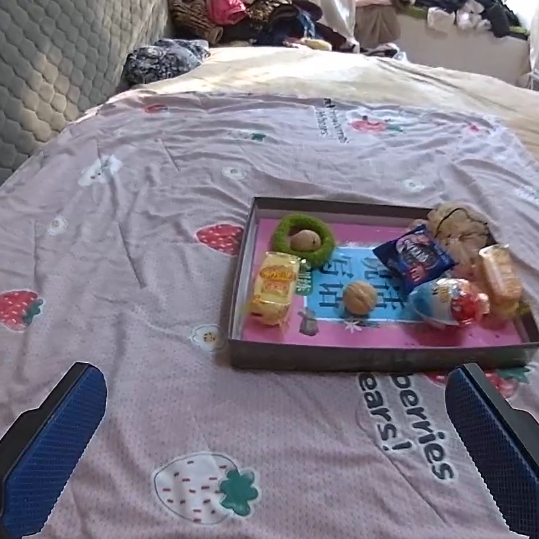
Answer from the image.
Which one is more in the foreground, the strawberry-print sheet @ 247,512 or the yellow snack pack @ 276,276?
The strawberry-print sheet is the nearer one.
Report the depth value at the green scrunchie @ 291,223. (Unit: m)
Close to 0.49 metres.
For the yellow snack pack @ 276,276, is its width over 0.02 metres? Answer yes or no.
yes
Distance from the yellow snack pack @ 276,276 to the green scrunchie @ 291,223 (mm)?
About 104 millimetres.
